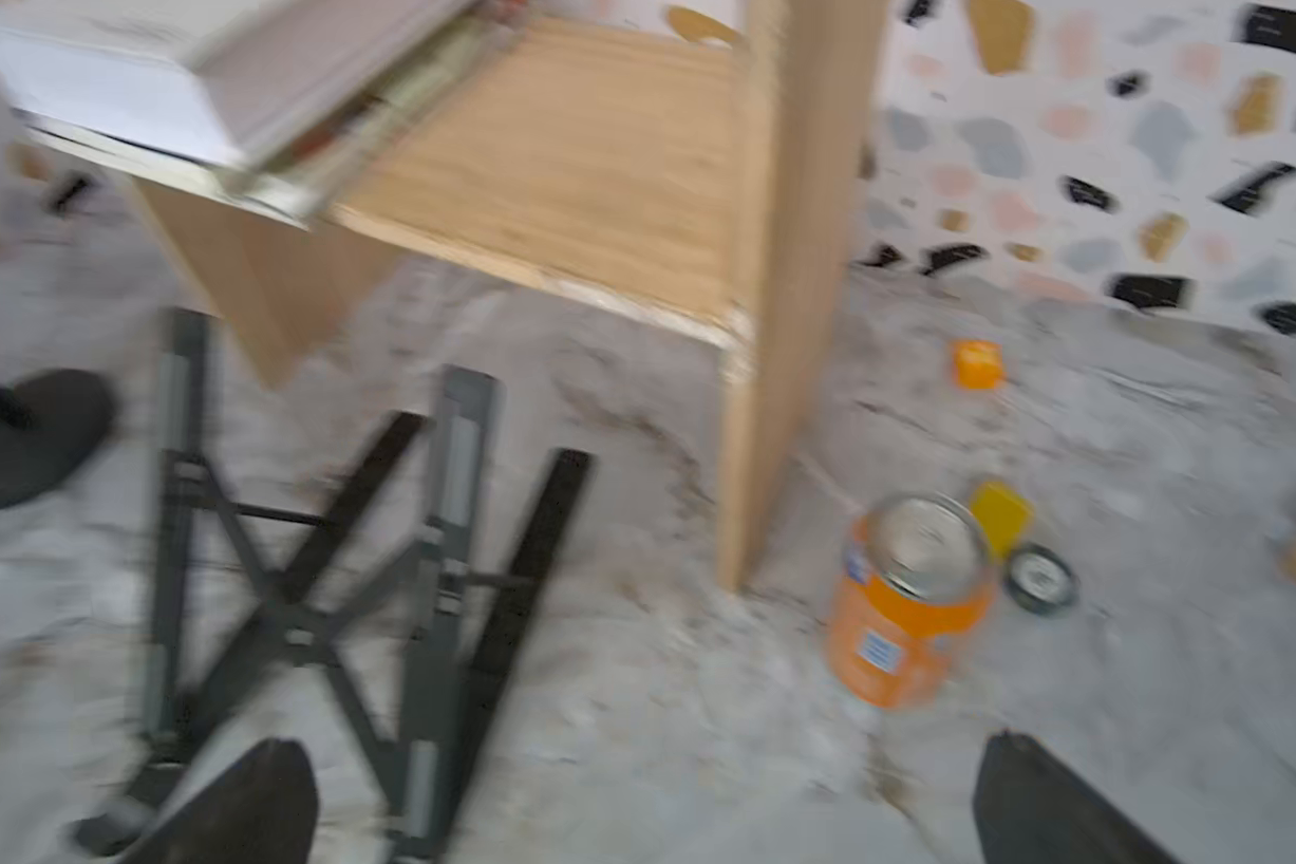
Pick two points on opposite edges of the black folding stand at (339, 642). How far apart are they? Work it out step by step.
True span: about 18.9 cm
Endpoints: (152, 575), (500, 701)
Apparent span = sqrt((500 - 152)^2 + (701 - 575)^2) = 370 px
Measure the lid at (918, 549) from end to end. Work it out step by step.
True span: about 5.1 cm
Endpoints: (870, 549), (985, 549)
Apparent span = 985 - 870 = 115 px
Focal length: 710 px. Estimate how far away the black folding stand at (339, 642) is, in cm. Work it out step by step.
Depth = focal length * true span / apparent span = 710 * 18.9 / 370 = 36.3 cm
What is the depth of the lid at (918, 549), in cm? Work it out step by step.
Depth = focal length * true span / apparent span = 710 * 5.1 / 115 = 31.5 cm
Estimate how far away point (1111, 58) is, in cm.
46.4
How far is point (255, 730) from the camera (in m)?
0.40
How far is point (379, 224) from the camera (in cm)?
32.8
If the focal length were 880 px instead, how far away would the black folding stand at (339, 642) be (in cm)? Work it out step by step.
Depth = focal length * true span / apparent span = 880 * 18.9 / 370 = 45.0 cm
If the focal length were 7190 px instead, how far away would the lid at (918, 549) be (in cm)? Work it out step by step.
Depth = focal length * true span / apparent span = 7190 * 5.1 / 115 = 318.9 cm
